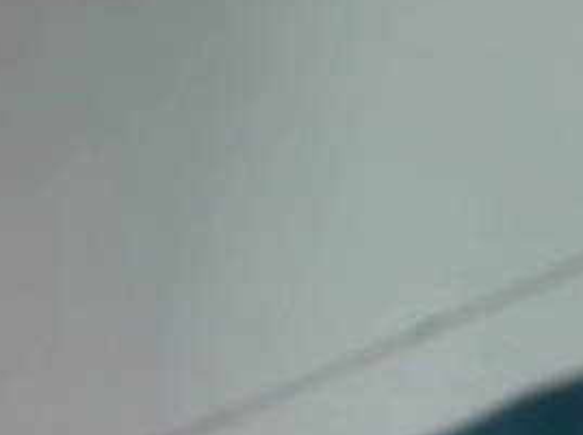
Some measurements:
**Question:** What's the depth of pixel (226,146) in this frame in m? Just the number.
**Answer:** 0.631

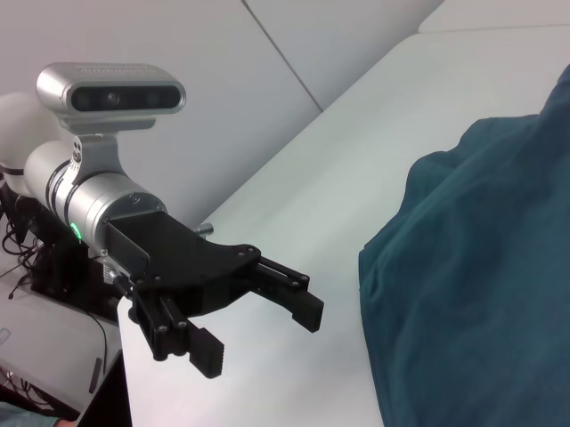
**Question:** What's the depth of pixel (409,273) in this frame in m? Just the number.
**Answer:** 0.414

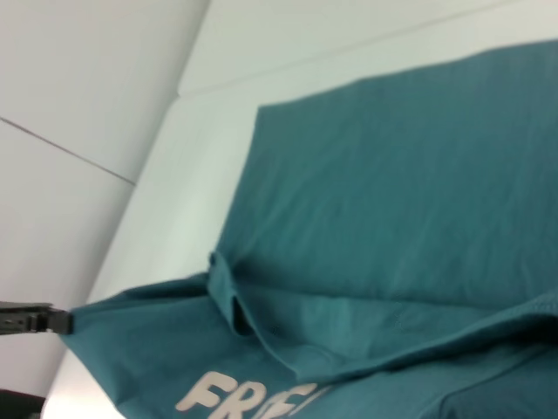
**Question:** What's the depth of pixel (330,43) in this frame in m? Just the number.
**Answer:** 0.654

